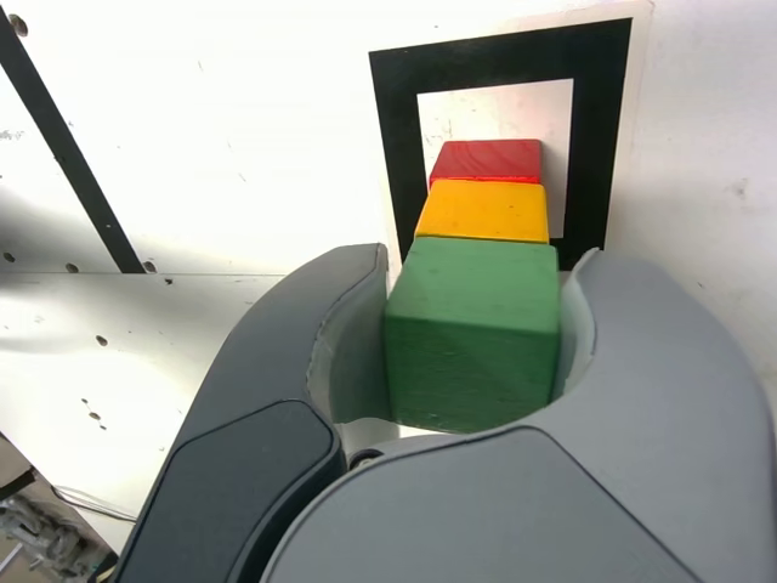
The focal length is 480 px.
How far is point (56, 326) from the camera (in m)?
0.36
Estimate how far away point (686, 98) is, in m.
0.17
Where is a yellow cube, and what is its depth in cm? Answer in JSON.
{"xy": [483, 209], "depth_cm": 14.5}
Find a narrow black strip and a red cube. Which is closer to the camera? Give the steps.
Narrow black strip: at (61, 159), depth ≈ 26.3 cm
Red cube: at (488, 162), depth ≈ 17.9 cm
Depths: 17.9 < 26.3
Closer: red cube
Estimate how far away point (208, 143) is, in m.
0.23
